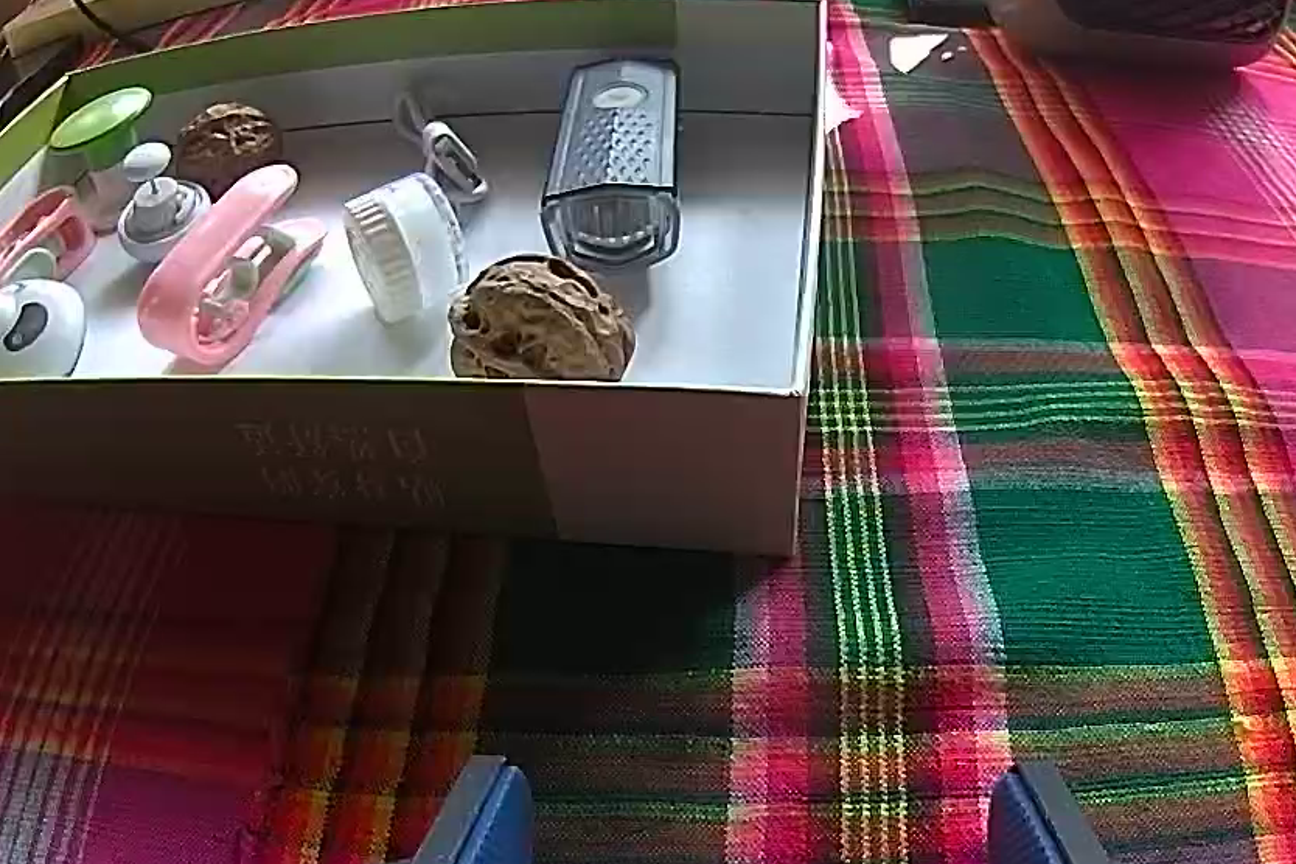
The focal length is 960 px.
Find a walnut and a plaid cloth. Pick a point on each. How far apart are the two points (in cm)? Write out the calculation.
Walnut: pixel (529, 322), depth ≈ 14.8 cm
Plaid cloth: pixel (1245, 470), depth ≈ 16.2 cm
Gap in the image plane ≈ 13.0 cm
Depth gap = 16.2 - 14.8 = 1.4 cm
Distance = √(gap in the image plane² + depth gap²) = √(13.0² + 1.4²) = 13.1 cm
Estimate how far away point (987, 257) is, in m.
0.200
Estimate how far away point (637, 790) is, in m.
0.126
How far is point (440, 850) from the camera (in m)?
0.091
